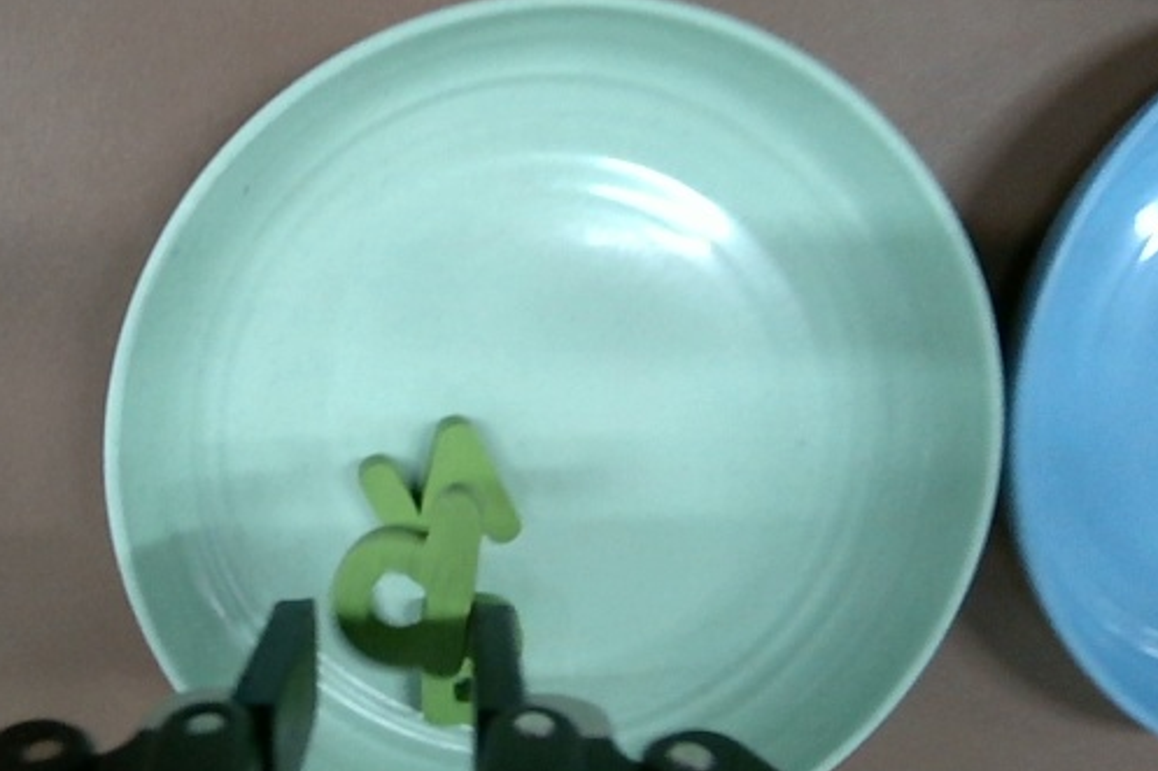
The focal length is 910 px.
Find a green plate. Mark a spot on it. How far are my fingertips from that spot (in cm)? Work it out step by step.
Where the fingertips would meet: pixel (391, 682), depth ≈ 16.4 cm
Green plate: pixel (597, 227), depth ≈ 21.1 cm
Ahead = object depth − fingertip depth = 21.1 − 16.4 = 4.7 cm
Right of the fingertips ≈ 4.5 cm
Down from the fingertips ≈ -8.9 cm
Straight-line distance = √(ahead² + right² + down²) = √(4.7² + 4.5² + (-8.9)²) = 11.0 cm
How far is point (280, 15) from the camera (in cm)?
20.3
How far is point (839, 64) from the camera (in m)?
0.216
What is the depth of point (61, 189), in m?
0.204
